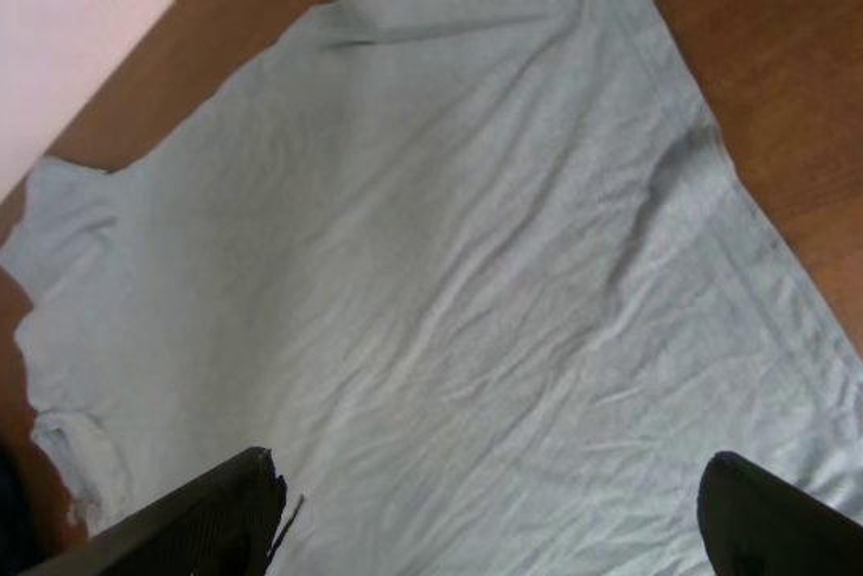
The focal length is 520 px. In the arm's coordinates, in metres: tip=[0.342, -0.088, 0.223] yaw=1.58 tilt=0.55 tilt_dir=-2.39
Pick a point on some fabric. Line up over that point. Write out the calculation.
Fabric: at (435, 277)
Going straight down, the gripper lands at: (639, 333)
Gap right in the picture ≈ -0.138 m
Gap up in the picture ≈ 0.032 m
Picture right, in the arm's axes = (cos(yaw), sin(yaw)) = (cos(1.58), sin(1.58)) = (-0.009, 1.000)
Picture up, in the arm's axes = (-sin(yaw), cos(yaw)) = (-1.000, -0.009)
Move = gap right × picture right + gap up × picture up = -0.138 × (-0.009, 1.000) + 0.032 × (-1.000, -0.009) = (-0.031, -0.138) m
Target = tip + move = (0.342, -0.088) + (-0.031, -0.138) = (0.311, -0.226) m
Distance to move = √((-0.031)² + (-0.138)²) = 0.141 m
Lined up to begin with (within 0.02 m)? 0.141 ≥ 0.02, so no
